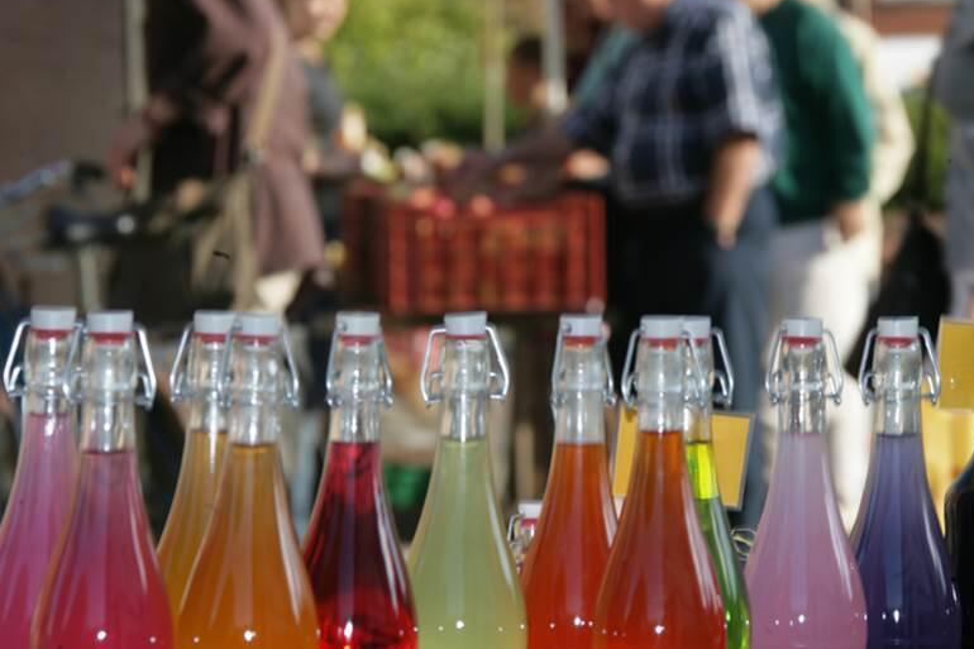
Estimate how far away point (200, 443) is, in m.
2.286
